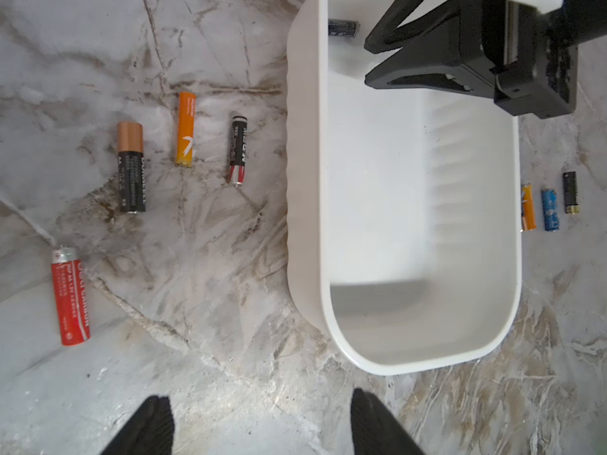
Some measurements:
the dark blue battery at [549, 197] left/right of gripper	Right
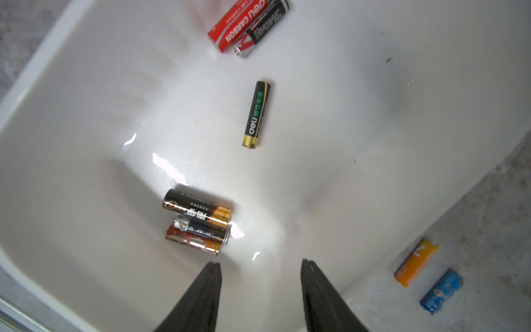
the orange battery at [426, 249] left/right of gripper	Right
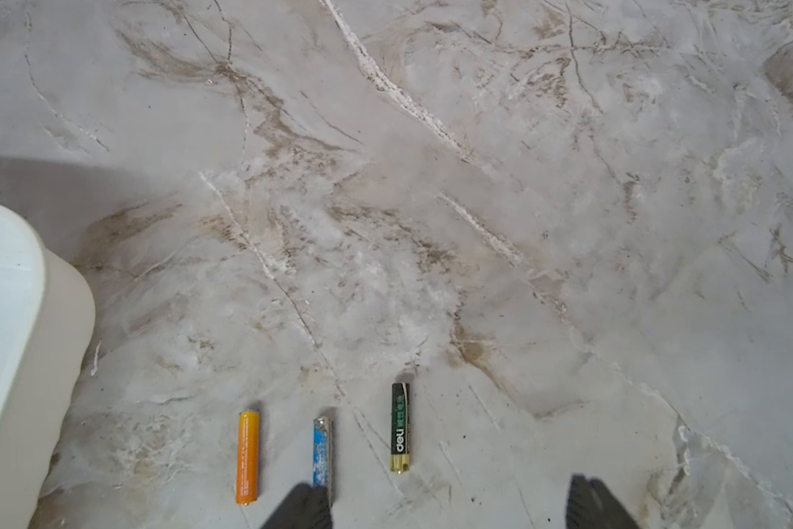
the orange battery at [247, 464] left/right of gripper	Left
